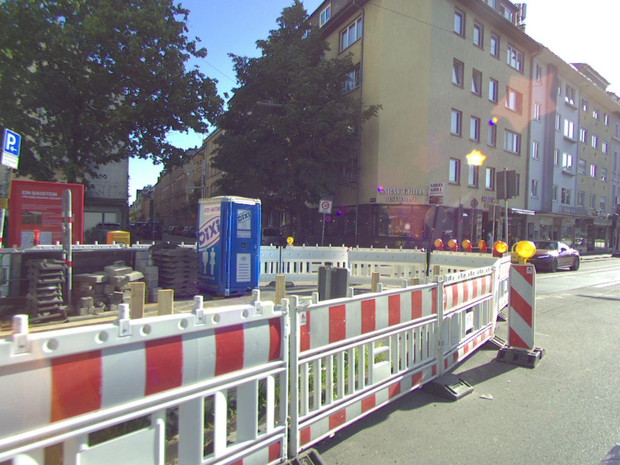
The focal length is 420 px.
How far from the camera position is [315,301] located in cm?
926

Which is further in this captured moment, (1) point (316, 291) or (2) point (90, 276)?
(1) point (316, 291)

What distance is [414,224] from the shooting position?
74.6 feet

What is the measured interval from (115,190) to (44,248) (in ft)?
107

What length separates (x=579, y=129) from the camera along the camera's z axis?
3755cm

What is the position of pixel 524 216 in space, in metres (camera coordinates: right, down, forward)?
(15.15, -1.12, 30.62)

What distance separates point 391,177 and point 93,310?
18.0m

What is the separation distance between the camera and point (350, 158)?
26.0 metres

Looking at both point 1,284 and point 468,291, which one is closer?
point 468,291

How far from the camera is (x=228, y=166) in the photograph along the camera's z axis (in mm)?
24330

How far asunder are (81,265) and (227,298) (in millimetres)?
3085

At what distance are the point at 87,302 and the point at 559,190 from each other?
37270mm

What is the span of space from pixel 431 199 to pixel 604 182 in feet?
99.5

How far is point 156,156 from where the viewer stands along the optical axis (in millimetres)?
20338

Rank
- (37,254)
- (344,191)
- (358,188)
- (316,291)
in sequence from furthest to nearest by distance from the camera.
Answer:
(344,191), (358,188), (316,291), (37,254)

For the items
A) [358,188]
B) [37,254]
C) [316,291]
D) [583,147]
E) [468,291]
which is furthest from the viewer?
[583,147]

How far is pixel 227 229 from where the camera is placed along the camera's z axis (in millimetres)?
9729

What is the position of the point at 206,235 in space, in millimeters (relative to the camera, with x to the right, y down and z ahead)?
(-2512, 70, 10158)

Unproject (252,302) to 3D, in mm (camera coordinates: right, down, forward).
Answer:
(-1248, 1451, 9089)

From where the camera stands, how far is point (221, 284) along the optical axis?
31.7 feet

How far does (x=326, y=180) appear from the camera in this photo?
2245 centimetres

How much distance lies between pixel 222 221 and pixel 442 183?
15.2 metres

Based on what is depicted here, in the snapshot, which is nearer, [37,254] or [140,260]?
[37,254]
